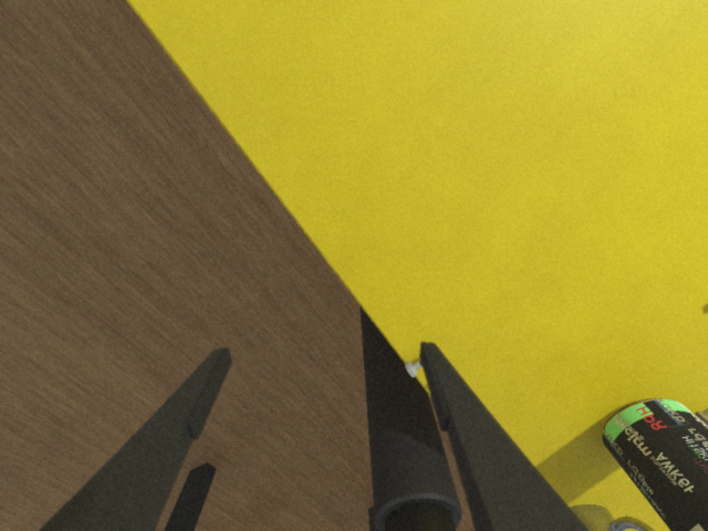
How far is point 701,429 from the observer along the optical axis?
0.243 meters

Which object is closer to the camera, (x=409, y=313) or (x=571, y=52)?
(x=571, y=52)

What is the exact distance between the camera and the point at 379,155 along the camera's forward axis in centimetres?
18.0

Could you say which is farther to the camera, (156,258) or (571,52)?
(156,258)

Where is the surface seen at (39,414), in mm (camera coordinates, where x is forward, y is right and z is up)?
(1390, -1401, -662)

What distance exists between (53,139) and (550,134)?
1251mm

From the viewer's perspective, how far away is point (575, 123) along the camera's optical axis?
175 millimetres

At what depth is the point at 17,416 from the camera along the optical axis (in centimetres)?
139.3

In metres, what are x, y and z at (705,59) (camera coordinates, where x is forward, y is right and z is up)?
(0.162, 0.183, 0.107)

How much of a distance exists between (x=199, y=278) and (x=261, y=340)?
1.098ft

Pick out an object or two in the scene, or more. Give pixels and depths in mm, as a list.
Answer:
- can [664,458]: 237 mm
- bolt [413,367]: 242 mm

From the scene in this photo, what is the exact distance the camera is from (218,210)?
1.003 meters

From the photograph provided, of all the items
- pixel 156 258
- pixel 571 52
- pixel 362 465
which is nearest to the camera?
pixel 571 52

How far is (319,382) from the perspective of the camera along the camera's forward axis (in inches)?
52.81

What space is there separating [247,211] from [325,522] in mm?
1888

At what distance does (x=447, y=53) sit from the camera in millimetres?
159

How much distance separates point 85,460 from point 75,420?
0.964 ft

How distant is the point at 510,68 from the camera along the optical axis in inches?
6.39
